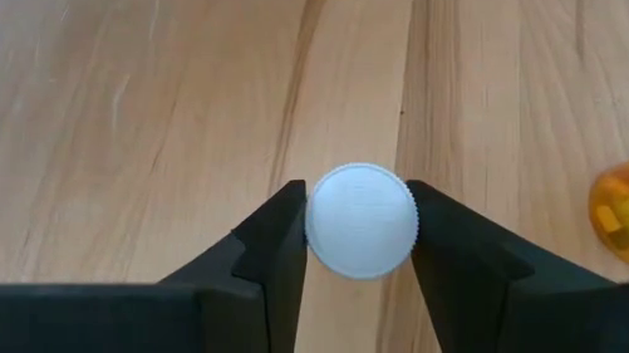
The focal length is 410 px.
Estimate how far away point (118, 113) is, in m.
0.176
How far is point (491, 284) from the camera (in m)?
0.061
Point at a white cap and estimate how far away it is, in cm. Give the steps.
Pixel: (362, 209)
Opposite edges: (361, 163), (361, 278)
Apparent size = 278 - 163 = 115 px
True size ≈ 2.4 cm
Depth = focal length · true size / apparent size = 410 · 2.4 / 115 = 8.6 cm
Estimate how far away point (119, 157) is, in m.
0.170
